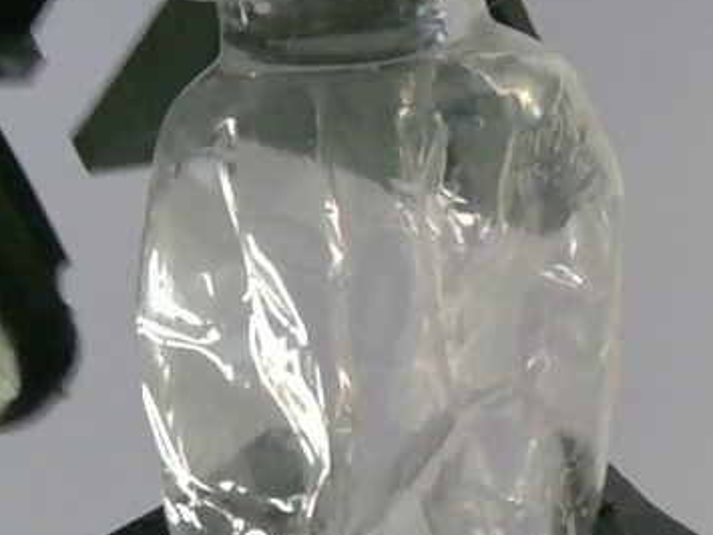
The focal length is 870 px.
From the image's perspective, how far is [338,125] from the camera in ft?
0.248

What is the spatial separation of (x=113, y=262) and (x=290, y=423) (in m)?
0.690

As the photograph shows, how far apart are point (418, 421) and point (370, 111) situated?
1.08 inches

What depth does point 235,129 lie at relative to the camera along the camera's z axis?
7.7cm

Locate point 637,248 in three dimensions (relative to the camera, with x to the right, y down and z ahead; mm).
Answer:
(240, -16, 722)

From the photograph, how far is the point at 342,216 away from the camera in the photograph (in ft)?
0.243

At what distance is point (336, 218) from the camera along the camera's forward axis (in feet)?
0.243

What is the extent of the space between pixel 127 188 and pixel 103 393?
0.565ft

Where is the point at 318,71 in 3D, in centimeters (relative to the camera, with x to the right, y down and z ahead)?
(-0.3, -1.7, 7.8)

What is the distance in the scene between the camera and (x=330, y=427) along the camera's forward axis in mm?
77

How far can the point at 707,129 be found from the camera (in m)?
0.752

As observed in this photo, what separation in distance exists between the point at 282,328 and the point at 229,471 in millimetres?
15

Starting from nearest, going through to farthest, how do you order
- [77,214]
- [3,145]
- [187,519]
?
[3,145] → [187,519] → [77,214]

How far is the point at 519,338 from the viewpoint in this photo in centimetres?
8.5

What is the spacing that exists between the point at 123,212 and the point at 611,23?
46.2 centimetres

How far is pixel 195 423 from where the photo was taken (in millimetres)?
81

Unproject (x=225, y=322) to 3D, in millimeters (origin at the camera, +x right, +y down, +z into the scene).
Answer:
(-11, 5, 78)

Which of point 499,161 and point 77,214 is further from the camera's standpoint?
point 77,214

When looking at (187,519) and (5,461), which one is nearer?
(187,519)

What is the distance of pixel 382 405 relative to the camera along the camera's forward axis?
3.02 inches

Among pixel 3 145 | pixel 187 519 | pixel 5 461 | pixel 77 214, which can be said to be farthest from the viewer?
pixel 77 214

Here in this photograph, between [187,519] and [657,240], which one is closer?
[187,519]
